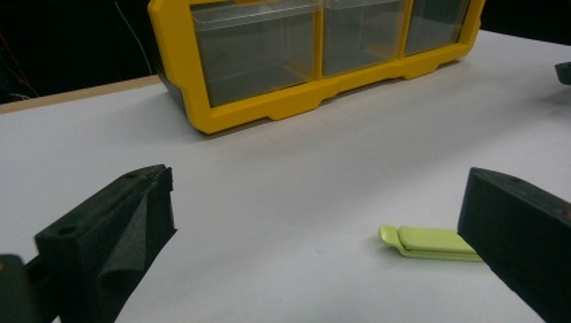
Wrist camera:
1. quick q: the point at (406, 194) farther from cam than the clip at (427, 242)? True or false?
True.
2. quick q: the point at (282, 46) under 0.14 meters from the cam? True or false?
False.
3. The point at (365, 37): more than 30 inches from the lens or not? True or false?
False.
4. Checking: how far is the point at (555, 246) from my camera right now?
It's roughly 63 millimeters from the lens.
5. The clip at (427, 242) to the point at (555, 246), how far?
The distance is about 95 millimeters.
